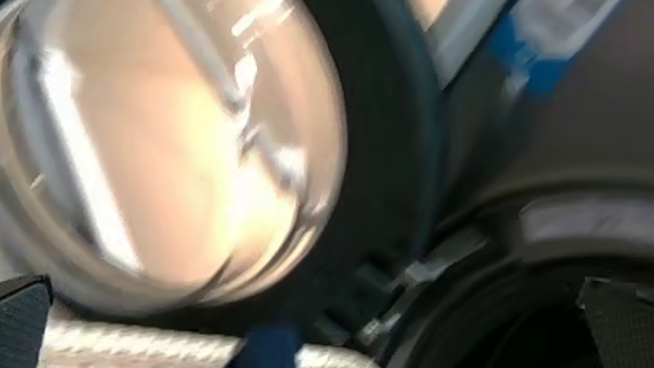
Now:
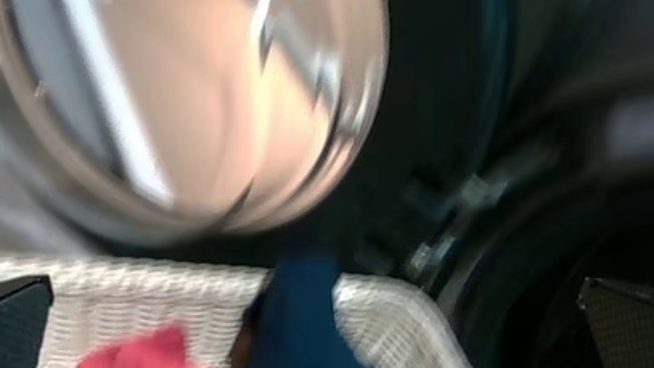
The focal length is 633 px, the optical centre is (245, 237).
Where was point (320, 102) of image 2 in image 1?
[288, 194]
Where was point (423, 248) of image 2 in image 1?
[374, 323]
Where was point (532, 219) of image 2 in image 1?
[465, 297]
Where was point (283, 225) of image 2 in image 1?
[251, 298]
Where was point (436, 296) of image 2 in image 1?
[385, 365]
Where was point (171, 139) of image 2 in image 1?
[154, 221]
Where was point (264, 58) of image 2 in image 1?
[242, 157]
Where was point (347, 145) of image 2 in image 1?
[310, 231]
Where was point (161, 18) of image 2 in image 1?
[151, 118]
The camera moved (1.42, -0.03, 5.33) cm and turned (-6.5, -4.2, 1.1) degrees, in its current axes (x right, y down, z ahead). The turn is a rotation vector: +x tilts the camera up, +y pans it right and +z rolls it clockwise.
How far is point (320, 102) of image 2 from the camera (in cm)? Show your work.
In image 1: (288, 194)
Lens distortion: small
Corrected for the turn = (288, 194) rotated by (6.5, 4.2, -1.1) degrees = (334, 119)
Disparity in y = 119 - 102 = 17 px
Pixels from centre = 119 - 237 = -118 px
Depth = (focal length × move down - pixels from centre × move ahead) / disparity = (633 × (-0.03) - (-118) × 5.33) / 17 = (-18.99 - (-628.94)) / 17 = 609.95 / 17 = 35.9 cm
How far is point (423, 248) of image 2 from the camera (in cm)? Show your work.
In image 1: (374, 323)
Lens distortion: small
Corrected for the turn = (374, 323) rotated by (6.5, 4.2, -1.1) degrees = (423, 249)
Disparity in y = 249 - 248 = 1 px, too small to triangulate
Depth ≈ 41.2 cm
